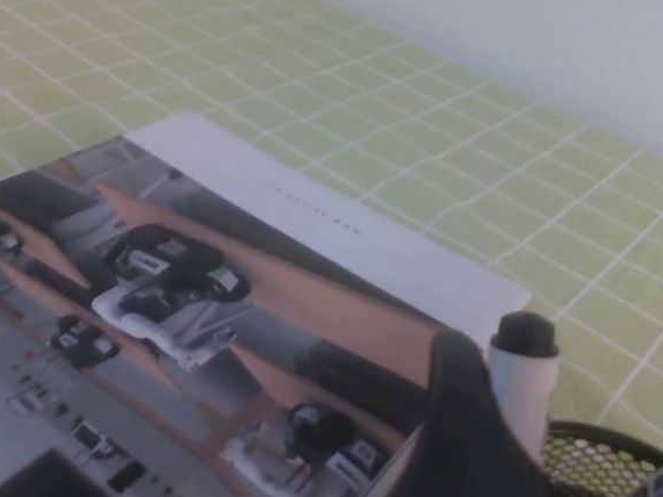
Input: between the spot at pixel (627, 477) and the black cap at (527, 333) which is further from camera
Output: the spot at pixel (627, 477)
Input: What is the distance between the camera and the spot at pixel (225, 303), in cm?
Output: 27.3cm
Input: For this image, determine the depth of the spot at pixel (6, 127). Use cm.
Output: 46.0cm
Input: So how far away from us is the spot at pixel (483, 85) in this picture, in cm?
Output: 64.2cm
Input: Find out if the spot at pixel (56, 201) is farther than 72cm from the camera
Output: no
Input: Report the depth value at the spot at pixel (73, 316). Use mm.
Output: 256mm
